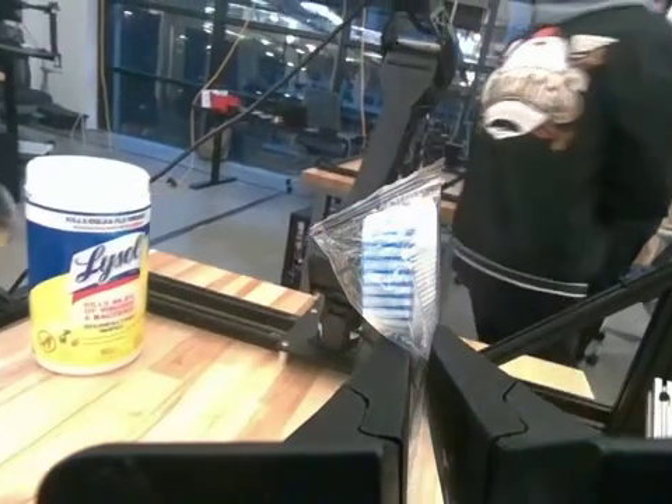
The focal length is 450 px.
For point 315,381 versus the wrapped toothbrush located at 395,273, the deeper object is point 315,381.
The straight-line distance between point 59,198 and the wrapped toothbrush located at 395,273 is 433 millimetres.
From where the picture was taken, point 259,476 is about 35 millimetres away.
Seen from the camera, point 608,370 lies further off than point 44,293 by about 1908 millimetres.
From where the picture was taken, point 157,272 is about 765 millimetres away.
